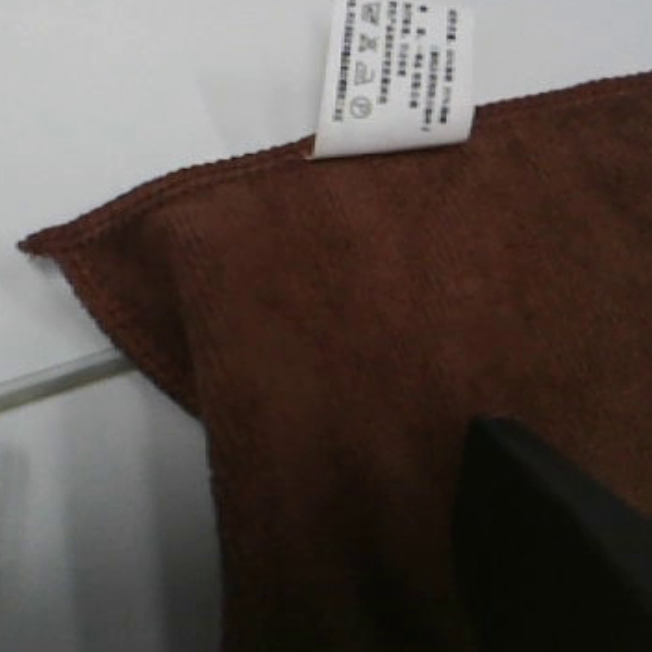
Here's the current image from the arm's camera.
the depth at the white tag, in centimeters? around 16.2cm
Grasp planning: width of the white tag, in centimeters? around 2.6cm
